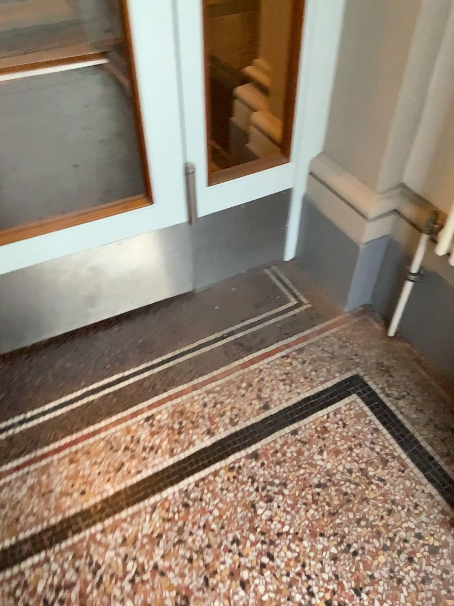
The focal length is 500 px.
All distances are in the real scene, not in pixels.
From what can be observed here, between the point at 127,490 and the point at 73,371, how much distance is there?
0.43 meters

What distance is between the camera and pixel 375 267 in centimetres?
163

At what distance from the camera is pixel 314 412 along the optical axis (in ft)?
4.77

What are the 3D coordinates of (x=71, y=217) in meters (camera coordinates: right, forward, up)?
(-0.43, 1.40, 0.22)

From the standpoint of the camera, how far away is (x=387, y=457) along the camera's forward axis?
135 cm

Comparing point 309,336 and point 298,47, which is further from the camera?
point 309,336

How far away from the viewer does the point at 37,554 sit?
1.19m

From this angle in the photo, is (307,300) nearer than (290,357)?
No

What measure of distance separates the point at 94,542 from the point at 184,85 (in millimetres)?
1145

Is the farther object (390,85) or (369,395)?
(369,395)

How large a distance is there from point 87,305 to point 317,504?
907 mm

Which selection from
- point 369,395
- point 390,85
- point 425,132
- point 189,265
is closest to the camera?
point 390,85

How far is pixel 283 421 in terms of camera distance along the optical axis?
1432 mm

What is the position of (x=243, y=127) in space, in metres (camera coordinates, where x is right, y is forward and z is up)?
(0.07, 2.00, 0.67)

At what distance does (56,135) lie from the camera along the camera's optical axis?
8.54 ft

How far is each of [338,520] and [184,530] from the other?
1.24 feet

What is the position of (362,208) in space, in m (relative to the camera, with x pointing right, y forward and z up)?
(0.40, 1.47, 0.26)

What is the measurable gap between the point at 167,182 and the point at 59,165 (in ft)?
3.81

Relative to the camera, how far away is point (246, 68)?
191 centimetres

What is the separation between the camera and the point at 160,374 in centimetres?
154

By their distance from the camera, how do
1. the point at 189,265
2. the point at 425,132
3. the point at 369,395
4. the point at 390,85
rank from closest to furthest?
the point at 390,85, the point at 425,132, the point at 369,395, the point at 189,265

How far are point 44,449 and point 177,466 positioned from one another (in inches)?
14.5

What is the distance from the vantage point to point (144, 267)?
1605 mm
